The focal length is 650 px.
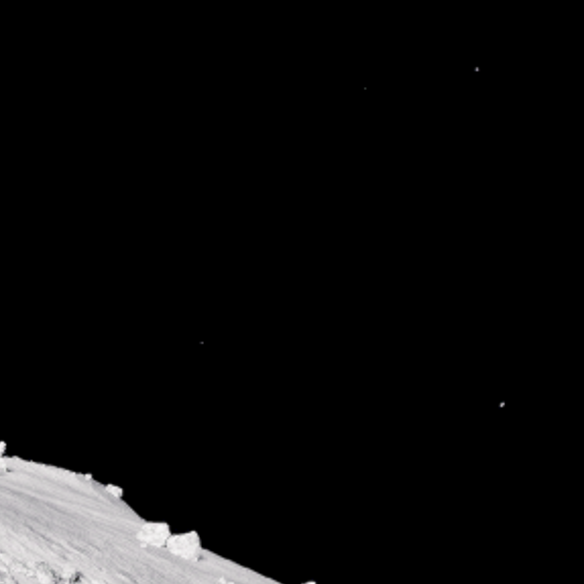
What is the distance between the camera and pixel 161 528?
61.8 metres

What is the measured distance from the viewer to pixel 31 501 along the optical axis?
175 feet

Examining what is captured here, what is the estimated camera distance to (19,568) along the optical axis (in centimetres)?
2684

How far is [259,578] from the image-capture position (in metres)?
64.5
